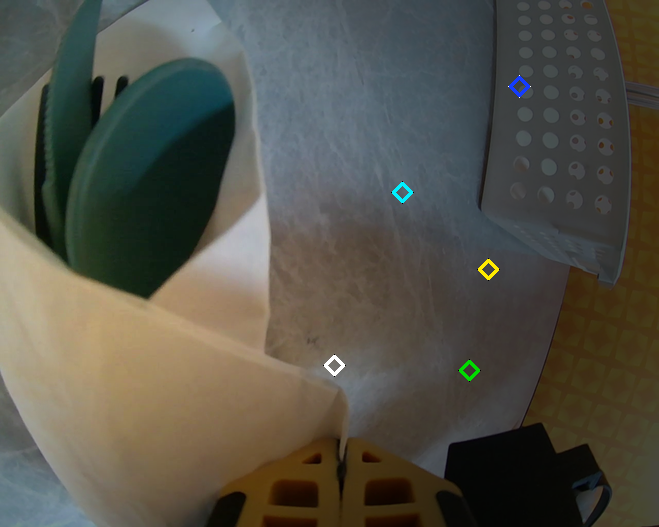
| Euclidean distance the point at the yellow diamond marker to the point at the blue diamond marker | 0.114 meters |
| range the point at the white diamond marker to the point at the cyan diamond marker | 0.068 meters |
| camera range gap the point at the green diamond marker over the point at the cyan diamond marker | 0.095 meters |
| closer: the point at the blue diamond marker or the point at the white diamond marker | the point at the white diamond marker |
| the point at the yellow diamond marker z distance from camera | 0.200 meters |
